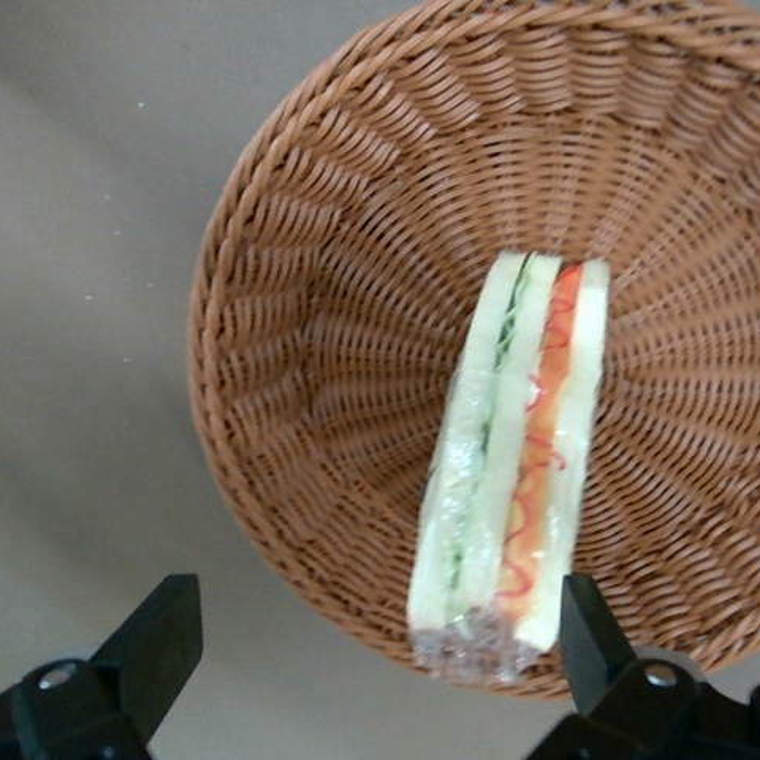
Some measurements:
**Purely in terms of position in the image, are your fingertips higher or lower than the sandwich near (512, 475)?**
Lower

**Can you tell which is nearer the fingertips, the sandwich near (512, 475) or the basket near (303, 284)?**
The sandwich

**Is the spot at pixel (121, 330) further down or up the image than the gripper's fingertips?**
Up

